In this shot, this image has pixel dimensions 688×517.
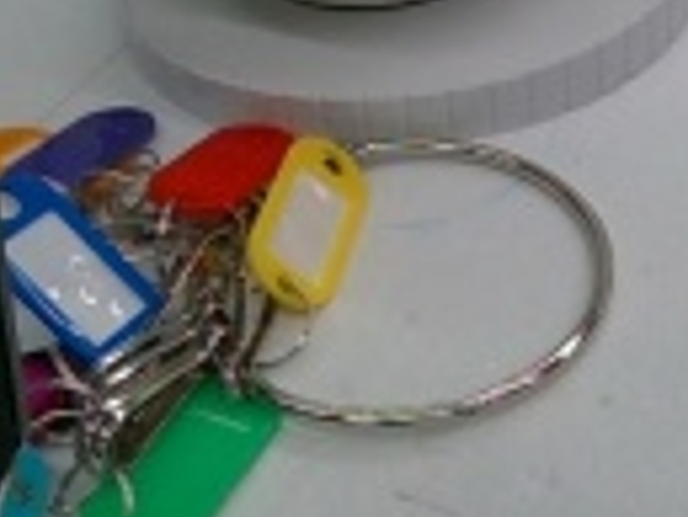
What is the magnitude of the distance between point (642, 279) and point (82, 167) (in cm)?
13.0

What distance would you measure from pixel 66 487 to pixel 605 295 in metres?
0.11

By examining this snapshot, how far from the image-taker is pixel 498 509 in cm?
20.5

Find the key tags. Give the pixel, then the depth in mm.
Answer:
(114, 311), 238 mm

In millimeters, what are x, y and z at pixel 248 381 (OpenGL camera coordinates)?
(-18, -23, -227)

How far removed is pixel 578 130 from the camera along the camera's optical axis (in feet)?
0.91

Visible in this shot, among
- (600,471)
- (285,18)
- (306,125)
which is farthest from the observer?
(285,18)

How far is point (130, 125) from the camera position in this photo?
0.968 ft

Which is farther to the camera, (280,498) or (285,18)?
(285,18)

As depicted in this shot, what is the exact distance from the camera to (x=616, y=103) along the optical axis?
0.935ft

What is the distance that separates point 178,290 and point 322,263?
31 millimetres

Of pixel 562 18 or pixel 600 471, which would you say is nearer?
pixel 600 471

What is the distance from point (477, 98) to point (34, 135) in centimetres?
11.4

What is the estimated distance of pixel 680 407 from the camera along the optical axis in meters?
0.21

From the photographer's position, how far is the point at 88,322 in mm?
235

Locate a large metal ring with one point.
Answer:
[488, 279]

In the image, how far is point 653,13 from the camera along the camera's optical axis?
29.2 cm

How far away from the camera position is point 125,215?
263 millimetres

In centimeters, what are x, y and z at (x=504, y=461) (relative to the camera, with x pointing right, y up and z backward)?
(2.9, -3.6, -21.2)
